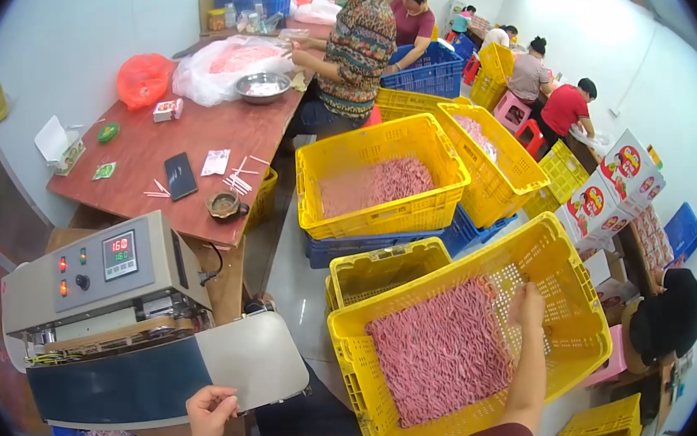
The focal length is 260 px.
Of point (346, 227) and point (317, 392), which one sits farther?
point (346, 227)

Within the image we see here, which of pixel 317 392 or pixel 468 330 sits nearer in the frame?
pixel 317 392

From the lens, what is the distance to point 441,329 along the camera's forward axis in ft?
2.152

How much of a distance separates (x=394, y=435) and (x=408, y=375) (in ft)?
0.627

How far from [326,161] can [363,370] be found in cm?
87.4

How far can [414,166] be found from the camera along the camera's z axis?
1138 millimetres

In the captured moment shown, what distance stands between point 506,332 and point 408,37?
1.834 meters

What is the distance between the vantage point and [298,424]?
0.356m

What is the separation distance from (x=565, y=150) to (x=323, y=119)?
5.541ft

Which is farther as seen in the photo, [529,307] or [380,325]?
[380,325]

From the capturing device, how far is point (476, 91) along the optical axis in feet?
9.037

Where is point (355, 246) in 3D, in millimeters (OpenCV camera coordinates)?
(28, 117, 1047)

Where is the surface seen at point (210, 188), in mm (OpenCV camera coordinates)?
(-353, -76, 592)

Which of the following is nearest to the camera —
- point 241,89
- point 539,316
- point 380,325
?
point 539,316

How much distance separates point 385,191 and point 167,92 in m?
1.077

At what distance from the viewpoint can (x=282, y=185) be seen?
1.463 meters

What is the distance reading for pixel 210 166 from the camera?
613 millimetres

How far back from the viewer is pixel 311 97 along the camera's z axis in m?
1.155

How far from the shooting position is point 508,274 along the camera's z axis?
0.719 m

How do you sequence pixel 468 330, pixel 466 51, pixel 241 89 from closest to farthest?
pixel 468 330, pixel 241 89, pixel 466 51

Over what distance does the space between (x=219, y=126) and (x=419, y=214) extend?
75.7cm

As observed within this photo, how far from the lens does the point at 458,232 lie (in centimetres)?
121.1

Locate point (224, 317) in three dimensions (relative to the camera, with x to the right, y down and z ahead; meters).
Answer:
(-0.289, 0.232, 0.524)
